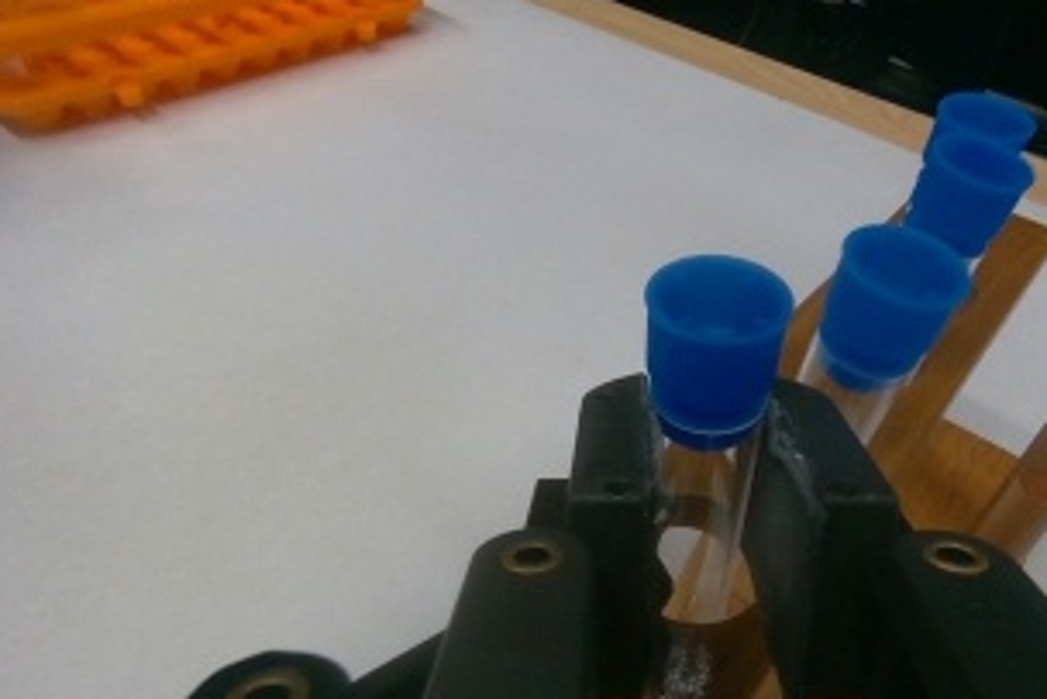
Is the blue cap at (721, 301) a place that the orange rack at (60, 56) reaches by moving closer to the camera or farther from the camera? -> closer
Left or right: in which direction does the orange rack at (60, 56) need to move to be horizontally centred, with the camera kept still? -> right
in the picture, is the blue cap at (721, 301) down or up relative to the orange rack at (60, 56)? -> down
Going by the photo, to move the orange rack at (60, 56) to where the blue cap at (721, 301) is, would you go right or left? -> right
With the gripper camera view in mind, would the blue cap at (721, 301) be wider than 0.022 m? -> no
